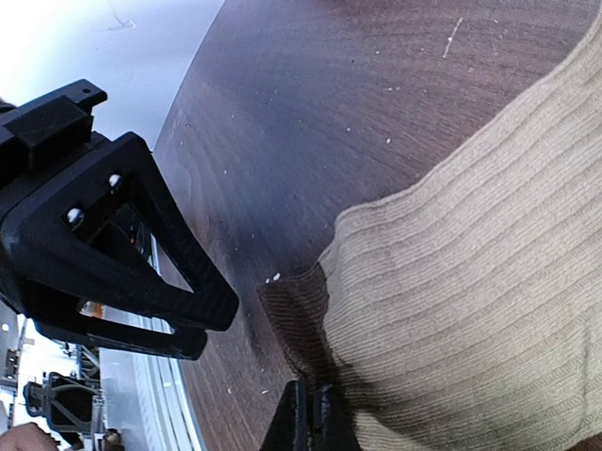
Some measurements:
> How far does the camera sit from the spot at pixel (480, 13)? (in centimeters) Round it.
8 cm
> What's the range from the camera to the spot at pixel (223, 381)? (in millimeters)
152 mm
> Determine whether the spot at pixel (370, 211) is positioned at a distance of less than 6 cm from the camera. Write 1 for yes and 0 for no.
0
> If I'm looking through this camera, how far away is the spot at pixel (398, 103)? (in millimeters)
102 mm
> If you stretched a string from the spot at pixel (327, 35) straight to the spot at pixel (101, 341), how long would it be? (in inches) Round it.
7 in
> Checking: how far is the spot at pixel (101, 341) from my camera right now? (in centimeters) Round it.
11 cm
